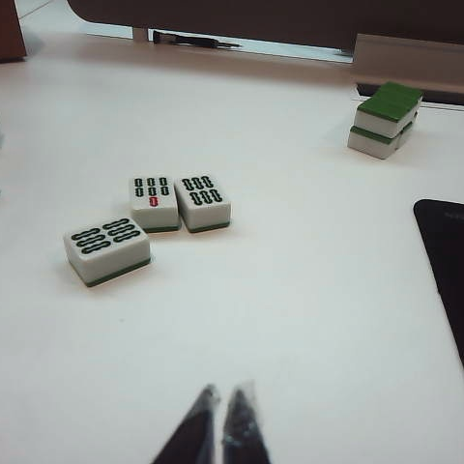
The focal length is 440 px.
From the wrist camera, does the mahjong tile near x=105, y=250 show up left or right of the gripper? left
